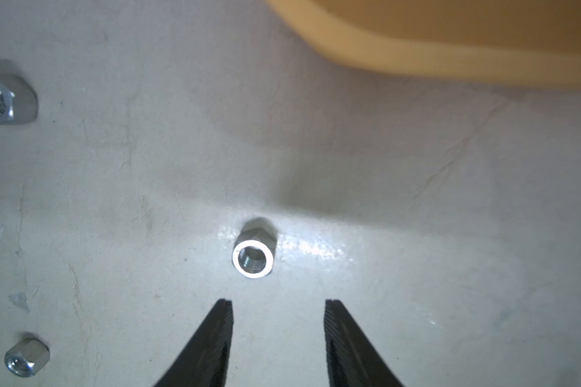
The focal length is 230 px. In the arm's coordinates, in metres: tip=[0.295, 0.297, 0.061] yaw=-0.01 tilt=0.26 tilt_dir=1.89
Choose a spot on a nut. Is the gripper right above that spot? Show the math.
Nut: at (253, 258)
Spot straight below the gripper: (286, 254)
Error right in the image ≈ -0.020 m
Error up in the image ≈ 0.000 m
Image right, in the arm's axes = (cos(yaw), sin(yaw)) = (cos(-0.01), sin(-0.01)) = (1.000, -0.010)
Image up, in the arm's axes = (-sin(yaw), cos(yaw)) = (0.010, 1.000)
Move = error right × image right + error up × image up = -0.020 × (1.000, -0.010) + 0.000 × (0.010, 1.000) = (-0.020, 0.000) m
Goal = tip + move = (0.295, 0.297) + (-0.020, 0.000) = (0.275, 0.297) m
Distance to move = √((-0.020)² + 0.000²) = 0.02000 m
Lined up (within 0.02 m)? 0.02000 ≥ 0.02, so no
